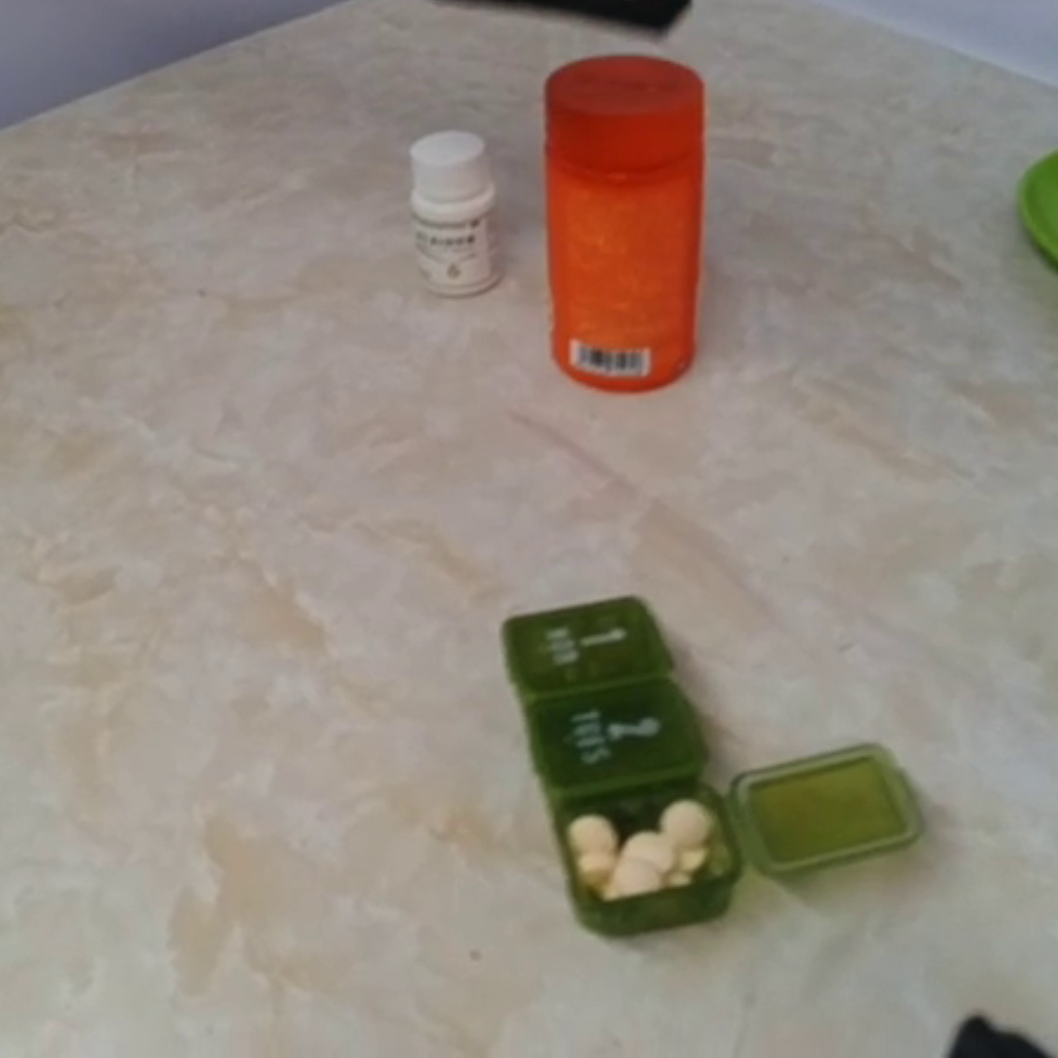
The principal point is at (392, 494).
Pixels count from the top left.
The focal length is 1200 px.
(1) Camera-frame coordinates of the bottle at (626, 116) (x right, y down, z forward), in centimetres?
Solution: (7.1, -11.5, 35.3)
